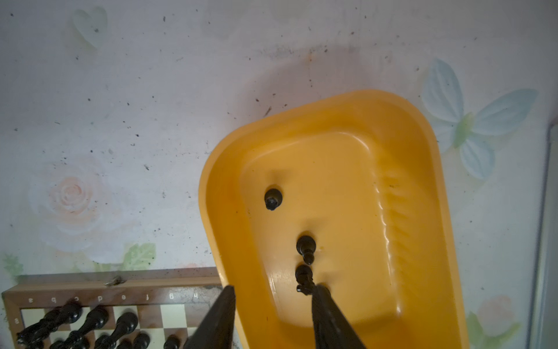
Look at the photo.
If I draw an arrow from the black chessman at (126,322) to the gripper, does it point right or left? right
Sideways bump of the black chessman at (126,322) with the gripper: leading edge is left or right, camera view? left
